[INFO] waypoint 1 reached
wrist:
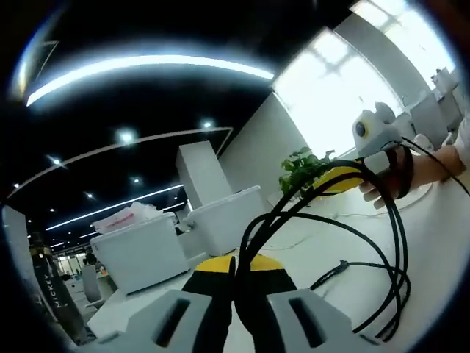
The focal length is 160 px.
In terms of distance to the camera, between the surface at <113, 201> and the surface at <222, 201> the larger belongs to the surface at <113, 201>.
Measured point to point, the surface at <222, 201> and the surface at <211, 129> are 2.8 m apart.
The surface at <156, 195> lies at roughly 4.8 m from the camera.
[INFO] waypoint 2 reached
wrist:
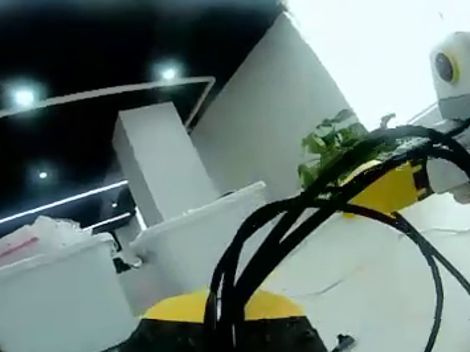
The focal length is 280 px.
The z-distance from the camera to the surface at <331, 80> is 2.5 m.
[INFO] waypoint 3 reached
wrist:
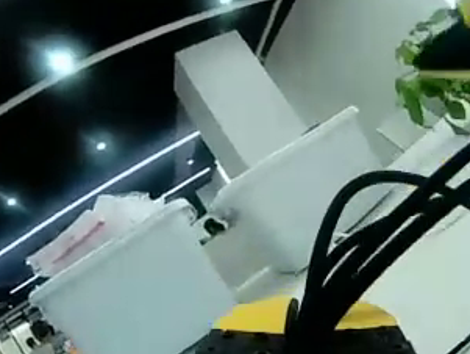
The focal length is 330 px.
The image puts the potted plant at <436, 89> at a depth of 0.7 m.
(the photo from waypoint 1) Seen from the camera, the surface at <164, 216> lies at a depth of 0.6 m.
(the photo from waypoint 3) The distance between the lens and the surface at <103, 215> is 0.7 m.
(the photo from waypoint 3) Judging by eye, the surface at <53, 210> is 4.8 m from the camera.
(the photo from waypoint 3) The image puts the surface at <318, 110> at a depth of 4.2 m.
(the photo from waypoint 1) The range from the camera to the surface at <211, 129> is 3.2 m.
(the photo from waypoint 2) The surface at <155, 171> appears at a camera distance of 3.0 m.
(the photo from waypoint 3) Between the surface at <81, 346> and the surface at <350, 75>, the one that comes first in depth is the surface at <81, 346>.
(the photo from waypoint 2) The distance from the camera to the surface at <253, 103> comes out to 3.5 m.
